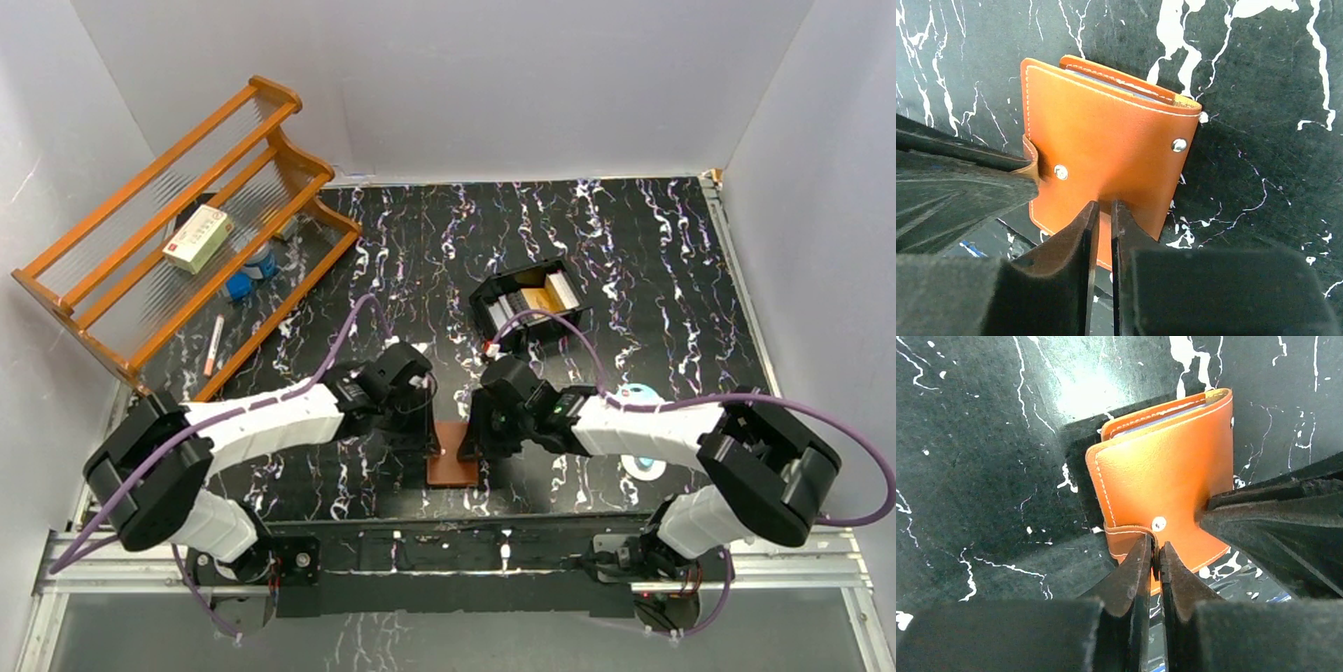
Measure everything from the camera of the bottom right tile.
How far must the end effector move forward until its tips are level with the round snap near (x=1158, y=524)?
1.3cm
